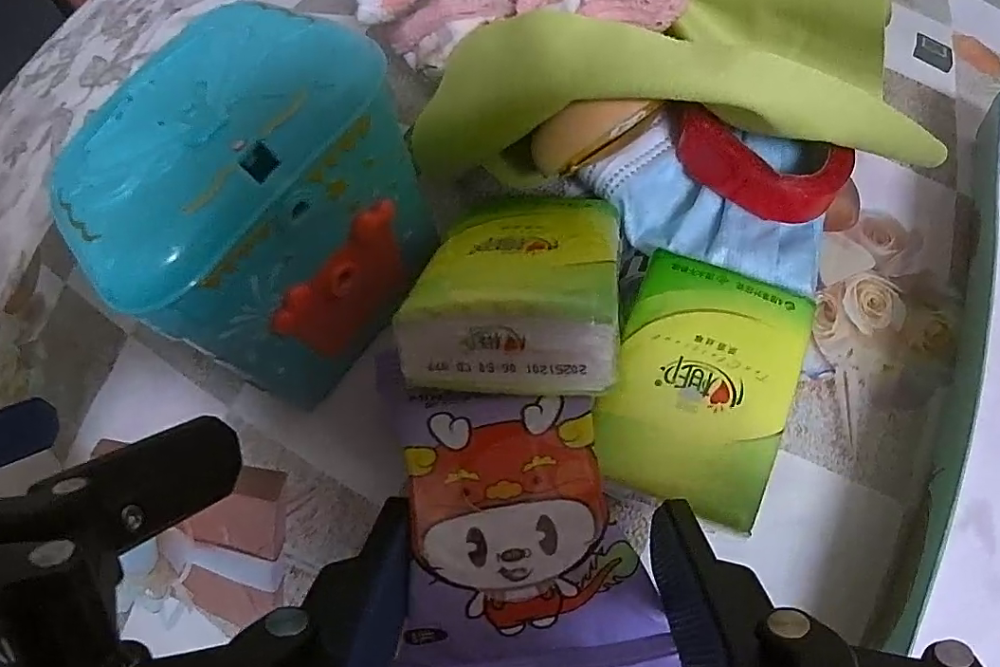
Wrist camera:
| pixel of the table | (850, 420) |
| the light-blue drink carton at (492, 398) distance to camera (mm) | no light-blue drink carton in view |
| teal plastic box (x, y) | (234, 193) |
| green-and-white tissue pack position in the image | (510, 296) |
